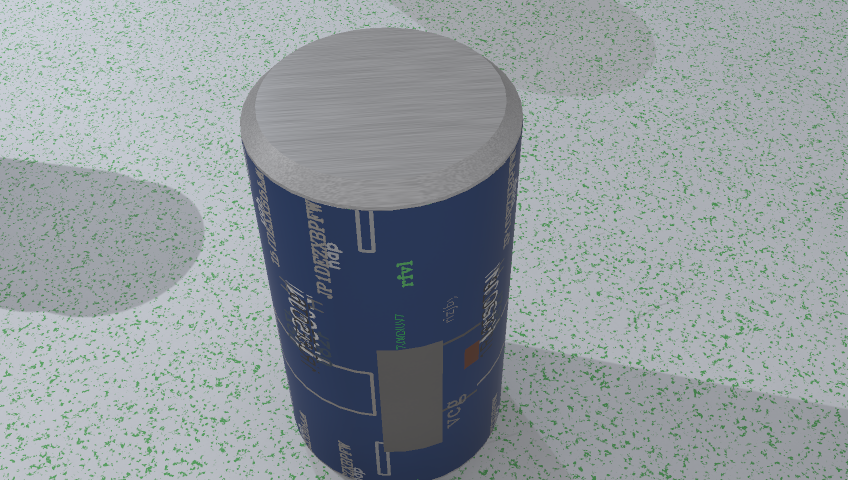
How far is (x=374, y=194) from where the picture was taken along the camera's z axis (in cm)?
19.7

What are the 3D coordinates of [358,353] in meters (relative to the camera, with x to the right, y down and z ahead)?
(-0.016, 0.028, 0.233)

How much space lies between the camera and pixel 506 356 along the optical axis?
317 millimetres

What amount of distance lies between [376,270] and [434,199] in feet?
0.077

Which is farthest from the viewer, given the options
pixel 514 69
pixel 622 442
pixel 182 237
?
pixel 514 69

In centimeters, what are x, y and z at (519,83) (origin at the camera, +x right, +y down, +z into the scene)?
(4.3, -7.1, 42.5)

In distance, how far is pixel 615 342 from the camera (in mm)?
320

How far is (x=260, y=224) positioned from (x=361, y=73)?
44 millimetres

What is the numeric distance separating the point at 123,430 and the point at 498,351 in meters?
0.125

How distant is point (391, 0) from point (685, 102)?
6.21 inches

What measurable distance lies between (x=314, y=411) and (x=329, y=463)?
2.4 centimetres

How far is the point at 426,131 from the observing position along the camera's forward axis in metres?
0.208

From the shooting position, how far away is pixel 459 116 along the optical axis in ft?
0.694

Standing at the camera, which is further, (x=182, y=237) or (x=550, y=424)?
(x=182, y=237)

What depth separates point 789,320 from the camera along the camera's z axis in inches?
12.85

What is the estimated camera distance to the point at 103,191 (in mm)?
377

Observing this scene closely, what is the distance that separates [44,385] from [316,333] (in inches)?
4.99

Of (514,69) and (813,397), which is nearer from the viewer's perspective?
(813,397)

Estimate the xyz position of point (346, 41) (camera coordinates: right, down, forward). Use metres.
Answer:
(-0.019, -0.049, 0.233)

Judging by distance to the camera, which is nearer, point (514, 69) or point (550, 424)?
point (550, 424)

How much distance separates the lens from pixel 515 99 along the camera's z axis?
0.721ft

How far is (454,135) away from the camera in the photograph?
0.679 feet

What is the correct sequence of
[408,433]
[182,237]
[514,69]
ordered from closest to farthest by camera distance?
[408,433] → [182,237] → [514,69]
